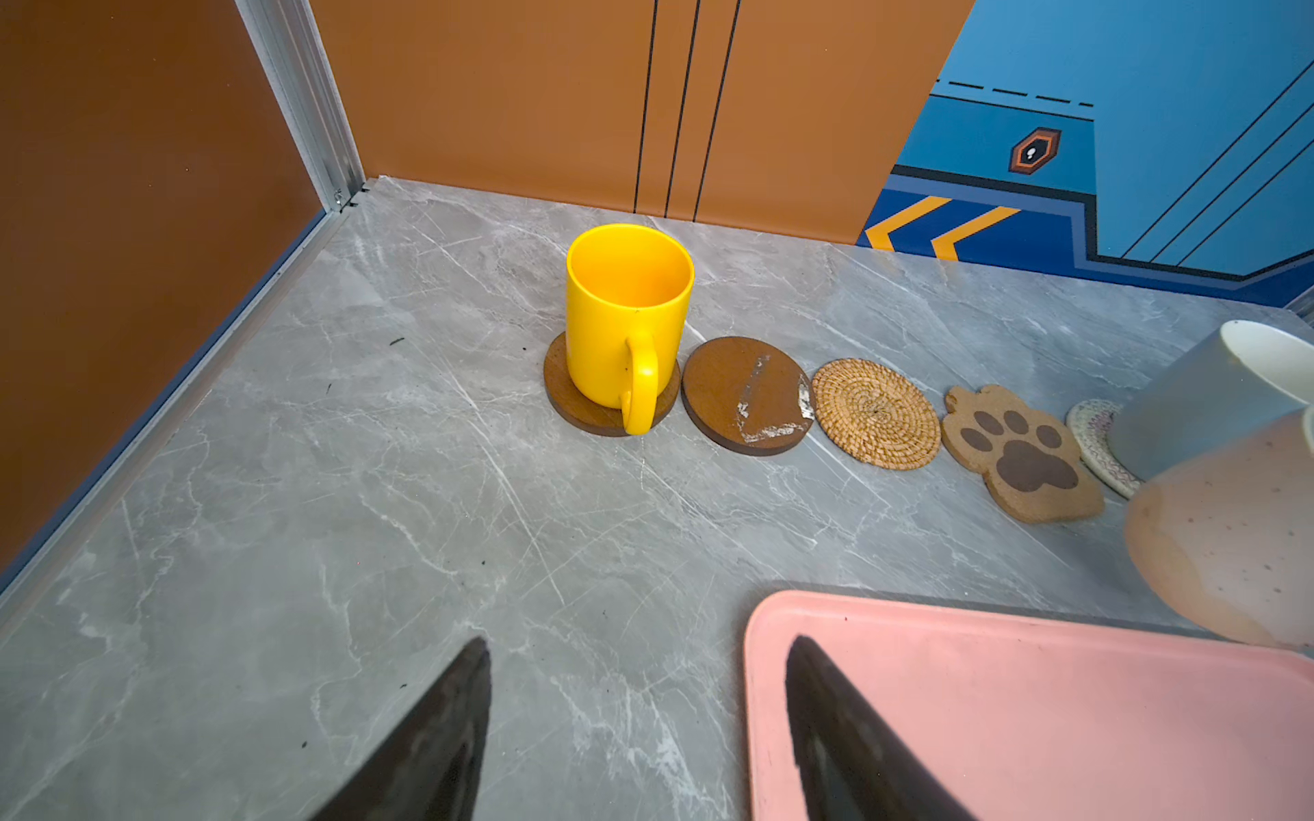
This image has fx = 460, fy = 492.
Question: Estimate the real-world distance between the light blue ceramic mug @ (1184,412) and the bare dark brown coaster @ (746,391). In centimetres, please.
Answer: 30.4

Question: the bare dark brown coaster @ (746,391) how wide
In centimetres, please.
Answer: 10.5

